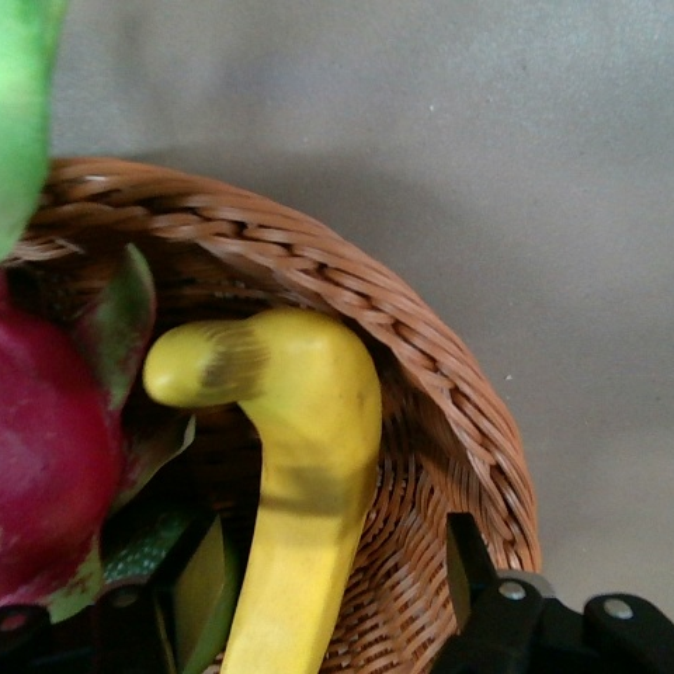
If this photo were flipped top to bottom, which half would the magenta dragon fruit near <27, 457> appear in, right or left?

Left

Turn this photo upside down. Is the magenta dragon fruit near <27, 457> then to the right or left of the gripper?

Right

